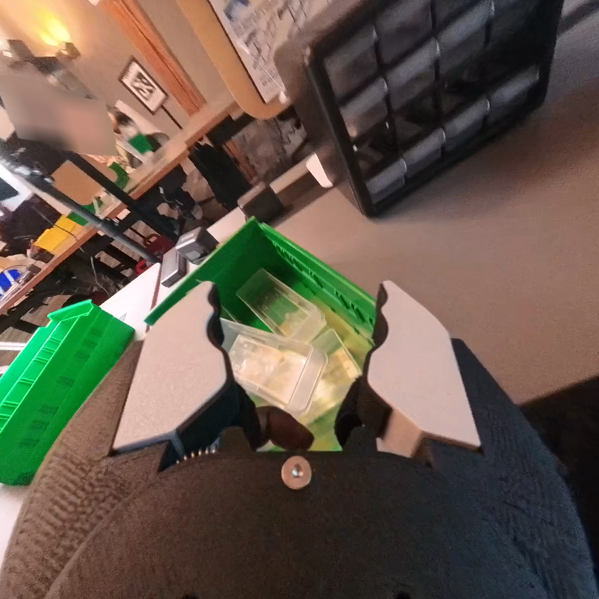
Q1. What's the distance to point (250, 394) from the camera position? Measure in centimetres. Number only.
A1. 22.8

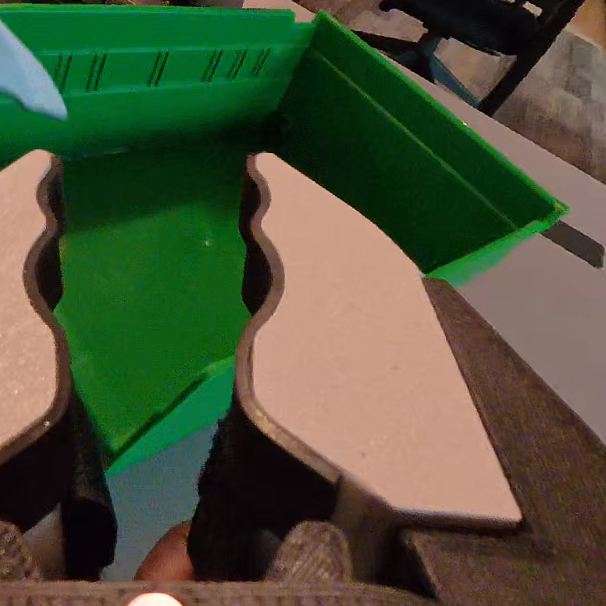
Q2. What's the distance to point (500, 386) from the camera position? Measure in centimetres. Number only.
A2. 8.7

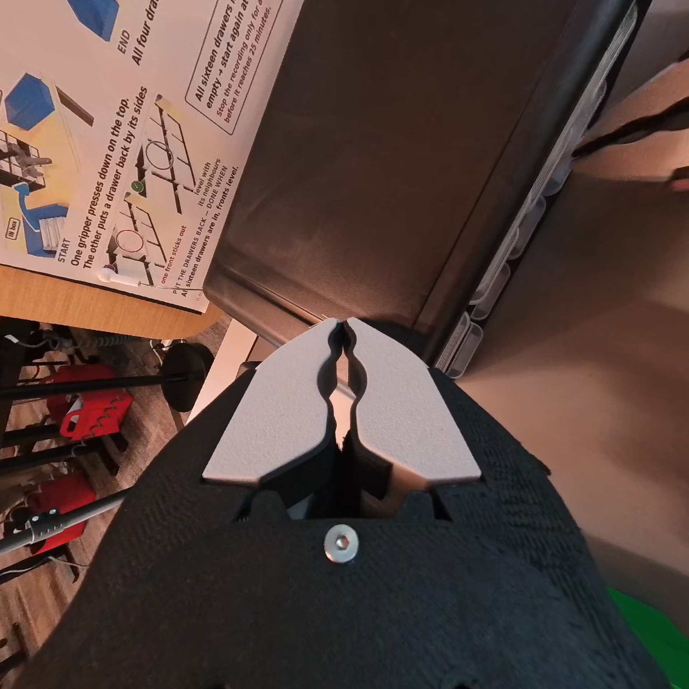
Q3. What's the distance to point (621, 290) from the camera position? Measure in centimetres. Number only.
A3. 26.1

